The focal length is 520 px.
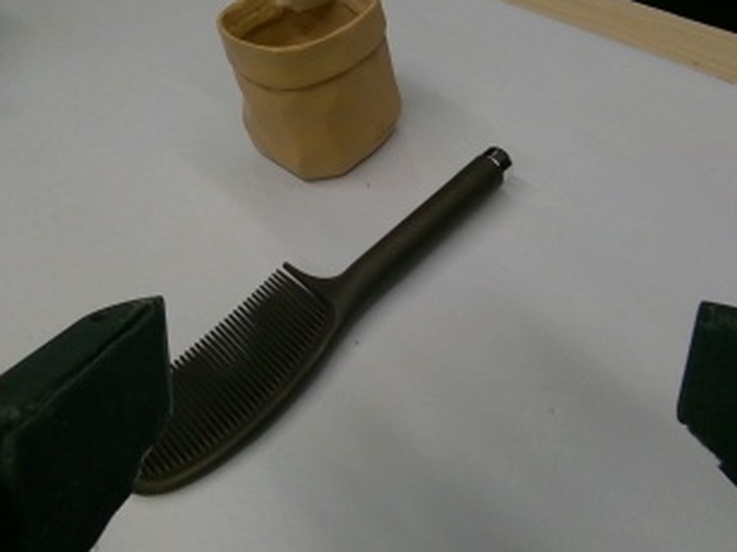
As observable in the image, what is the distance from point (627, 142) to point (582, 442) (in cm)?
17.2

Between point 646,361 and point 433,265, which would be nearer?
point 646,361

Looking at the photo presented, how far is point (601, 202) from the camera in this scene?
255 millimetres

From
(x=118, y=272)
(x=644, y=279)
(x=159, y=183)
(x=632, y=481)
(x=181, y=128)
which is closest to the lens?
(x=632, y=481)

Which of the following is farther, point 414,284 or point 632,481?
point 414,284

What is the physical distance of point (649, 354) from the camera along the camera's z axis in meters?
0.204

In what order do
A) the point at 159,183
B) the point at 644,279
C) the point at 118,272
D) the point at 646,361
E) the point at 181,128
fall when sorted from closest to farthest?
the point at 646,361
the point at 644,279
the point at 118,272
the point at 159,183
the point at 181,128

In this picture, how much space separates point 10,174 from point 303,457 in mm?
251

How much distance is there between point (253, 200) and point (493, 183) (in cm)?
12.3

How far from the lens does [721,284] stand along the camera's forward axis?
0.221 metres

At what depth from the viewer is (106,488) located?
6.8 cm

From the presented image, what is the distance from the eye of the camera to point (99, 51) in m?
0.380

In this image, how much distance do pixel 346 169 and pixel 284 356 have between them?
0.111 metres

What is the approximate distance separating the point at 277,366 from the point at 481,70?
229mm

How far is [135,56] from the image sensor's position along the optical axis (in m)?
0.371

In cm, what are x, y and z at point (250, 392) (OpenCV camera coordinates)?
(-4.6, 4.5, 20.4)

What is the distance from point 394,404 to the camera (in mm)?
203

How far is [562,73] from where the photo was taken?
0.319m

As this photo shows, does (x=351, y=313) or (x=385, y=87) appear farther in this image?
(x=385, y=87)

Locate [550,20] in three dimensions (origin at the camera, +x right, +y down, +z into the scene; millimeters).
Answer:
(126, -176, 356)

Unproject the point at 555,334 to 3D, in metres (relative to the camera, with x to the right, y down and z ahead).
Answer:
(0.077, 0.024, 0.213)

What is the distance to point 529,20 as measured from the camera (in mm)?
357

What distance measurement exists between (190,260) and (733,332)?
0.746ft
